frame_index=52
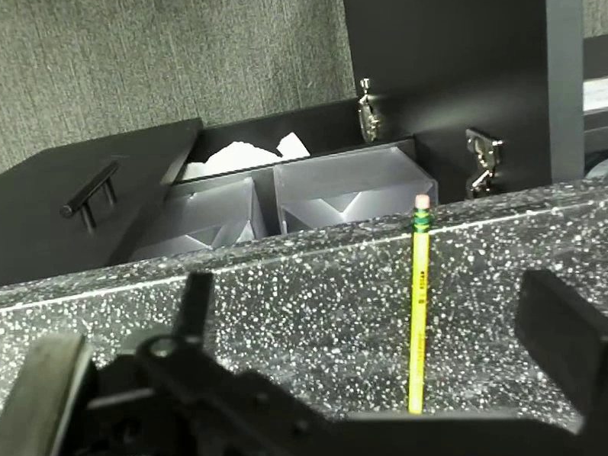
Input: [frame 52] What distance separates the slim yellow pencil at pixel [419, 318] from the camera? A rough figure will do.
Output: The slim yellow pencil at pixel [419, 318] sits about 0.31 m away.
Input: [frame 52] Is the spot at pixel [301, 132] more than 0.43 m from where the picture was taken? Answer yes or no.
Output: Yes
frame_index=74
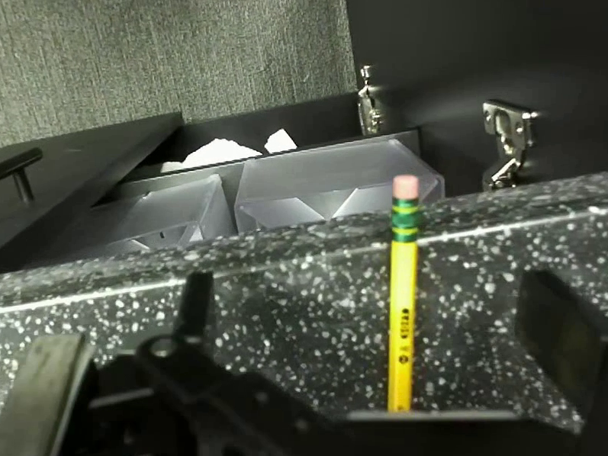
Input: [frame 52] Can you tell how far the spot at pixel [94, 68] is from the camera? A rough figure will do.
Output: Depth: 1.09 m.
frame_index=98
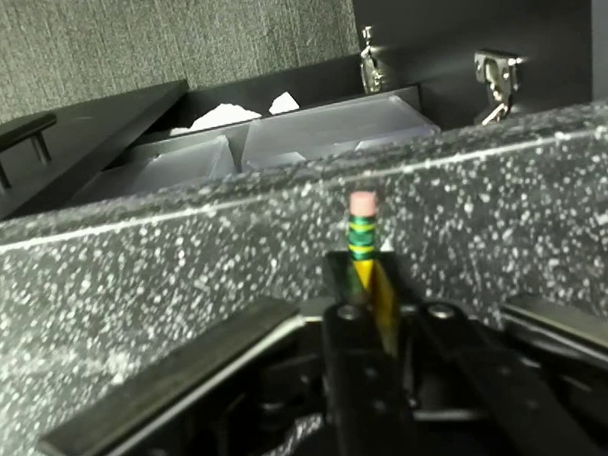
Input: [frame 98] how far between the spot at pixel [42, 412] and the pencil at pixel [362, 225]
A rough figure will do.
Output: They're about 0.17 m apart.
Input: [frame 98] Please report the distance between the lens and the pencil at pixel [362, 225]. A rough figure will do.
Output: It's 0.16 m away.
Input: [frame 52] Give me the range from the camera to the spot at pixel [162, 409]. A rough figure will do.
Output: I'd say 0.11 m.
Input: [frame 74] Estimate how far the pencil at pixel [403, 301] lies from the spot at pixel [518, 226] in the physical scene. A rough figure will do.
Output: 0.04 m or so.
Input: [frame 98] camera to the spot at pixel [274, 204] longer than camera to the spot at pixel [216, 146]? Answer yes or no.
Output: No
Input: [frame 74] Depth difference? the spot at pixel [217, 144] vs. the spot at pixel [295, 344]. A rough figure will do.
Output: Approximately 0.67 m.
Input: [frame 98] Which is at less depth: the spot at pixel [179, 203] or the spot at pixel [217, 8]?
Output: The spot at pixel [179, 203] is closer to the camera.
